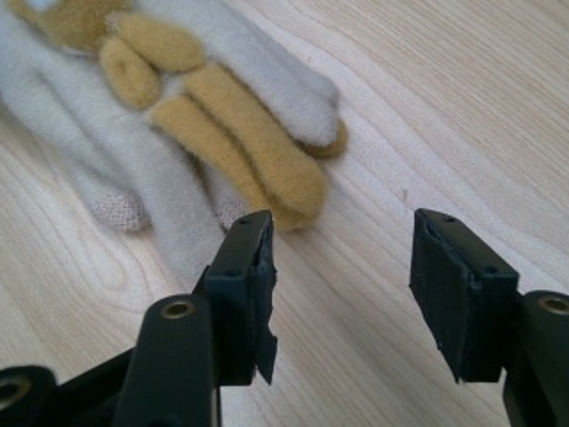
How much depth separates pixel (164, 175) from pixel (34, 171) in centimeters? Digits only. 3.0
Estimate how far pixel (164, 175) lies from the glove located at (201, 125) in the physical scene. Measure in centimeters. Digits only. 2.2
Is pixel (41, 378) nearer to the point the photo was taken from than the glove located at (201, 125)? yes
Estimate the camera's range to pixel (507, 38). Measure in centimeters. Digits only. 17.1
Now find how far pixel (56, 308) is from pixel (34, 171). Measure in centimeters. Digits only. 6.0
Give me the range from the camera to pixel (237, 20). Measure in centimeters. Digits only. 15.5
